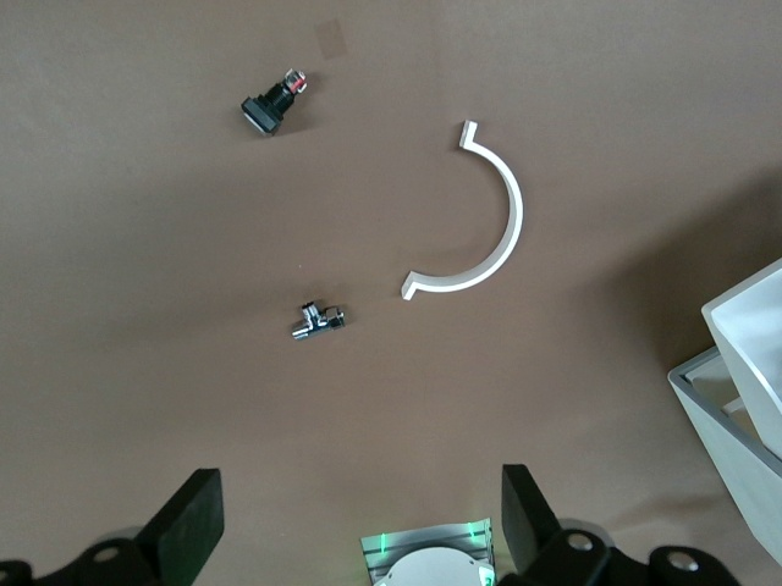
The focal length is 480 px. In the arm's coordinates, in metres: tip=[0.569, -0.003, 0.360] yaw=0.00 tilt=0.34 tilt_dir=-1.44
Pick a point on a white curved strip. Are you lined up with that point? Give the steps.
White curved strip: pixel (417, 281)
Where the gripper would land: (366, 214)
Error right in the picture ≈ 0.052 m
Error up in the picture ≈ -0.073 m
Picture right, in the arm's axes = (cos(yaw), sin(yaw)) = (cos(0.00), sin(0.00)) = (1.000, 0.000)
Picture up, in the arm's axes = (-sin(yaw), cos(yaw)) = (0.000, 1.000)
Move = error right × picture right + error up × picture up = 0.052 × (1.000, 0.000) + (-0.073) × (0.000, 1.000) = (0.052, -0.073) m
Goal = tip + move = (0.569, -0.003) + (0.052, -0.073) = (0.621, -0.076) m
Length of the move = √(0.052² + (-0.073)²) = 0.090 m
Lined up (within 0.02 m)? 0.090 ≥ 0.02, so no
